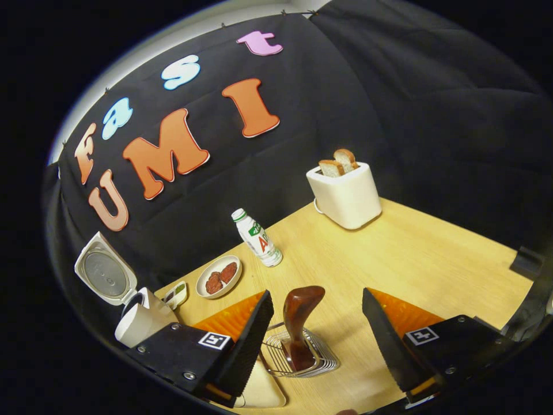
<question>Which one is closer up, the pale wooden tabletop at (404,259) or the plate at (219,276)?</question>
<answer>the pale wooden tabletop</answer>
<question>Which one is closer up, the white toaster at (346,196) or point (198,236)?</question>
<answer>the white toaster at (346,196)</answer>
<question>Which one is closer up, point (281,319) or point (324,156)?</question>
<answer>point (281,319)</answer>
<question>Which one is closer up, point (261,219) or point (216,295)?</question>
<answer>point (216,295)</answer>
<question>Which one is closer up, point (327,313) or point (277,203)?</question>
<answer>point (327,313)</answer>
<question>Compute the norm of the vector from point (324,156) to point (277,203).</question>
<answer>approx. 12.3 inches</answer>
<question>What is the direct line distance between the white toaster at (346,196) and the plate at (219,276)?</question>
<answer>approx. 19.4 inches</answer>
